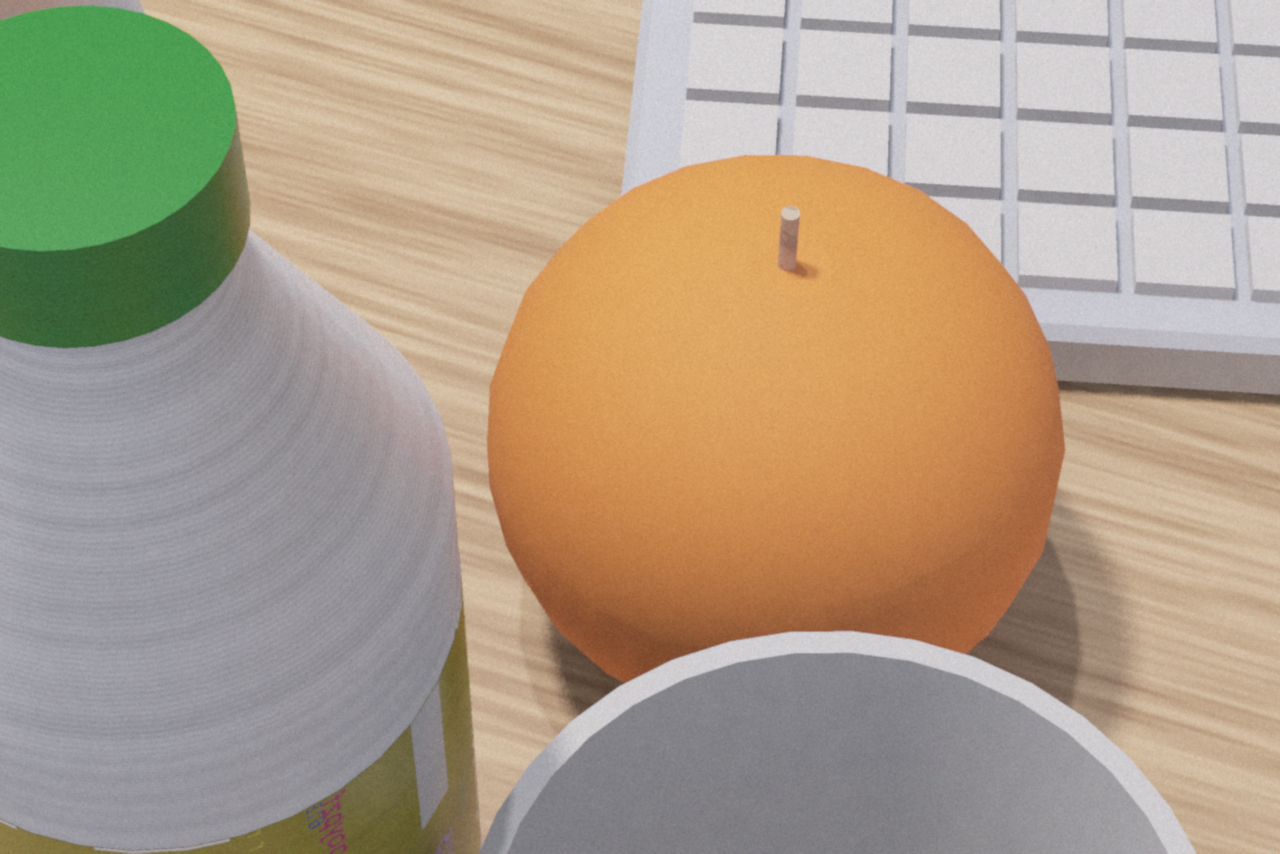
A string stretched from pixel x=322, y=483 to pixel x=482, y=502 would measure 17.6 centimetres.
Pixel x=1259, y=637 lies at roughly 42.9 centimetres from the camera.
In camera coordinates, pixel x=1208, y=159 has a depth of 46.8 centimetres.
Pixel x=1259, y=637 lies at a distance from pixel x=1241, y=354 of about 4.9 centimetres.
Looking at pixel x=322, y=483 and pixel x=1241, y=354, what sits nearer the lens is pixel x=322, y=483.
